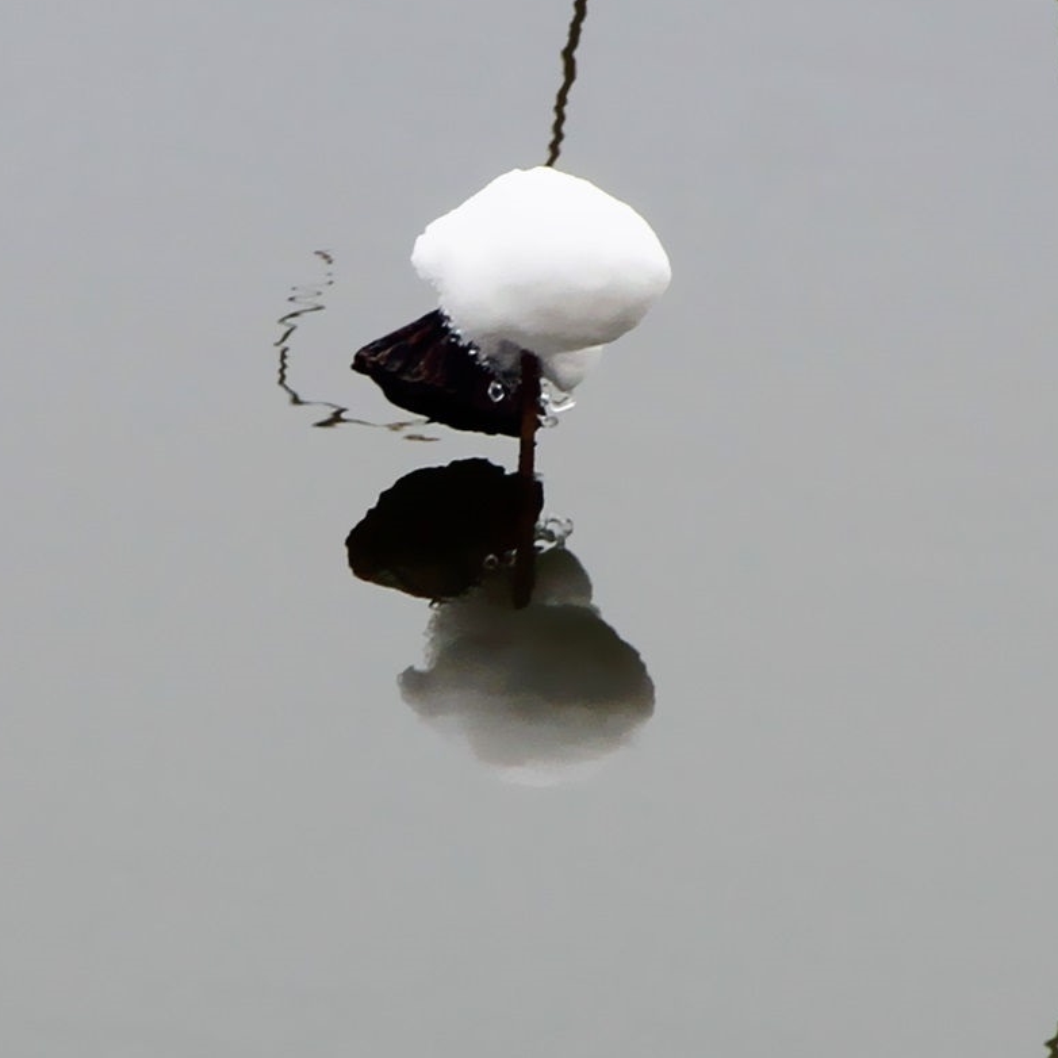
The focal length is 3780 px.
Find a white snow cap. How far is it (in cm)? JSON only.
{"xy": [543, 268], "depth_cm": 140.4}
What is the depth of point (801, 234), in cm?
168.9
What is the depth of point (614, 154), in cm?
173.4
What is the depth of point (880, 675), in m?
1.428
